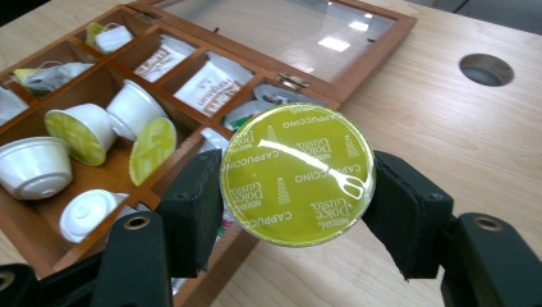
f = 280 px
Q1. 3 cm: is the yellow-green Cappuccino lid at pixel (298, 175) wider than that? True or false?
A1. True.

Q2. Tell me the distance from the viewpoint to the yellow-green Cappuccino lid at pixel (298, 175). Report lengths in centimetres. Just the number.
A2. 8.5

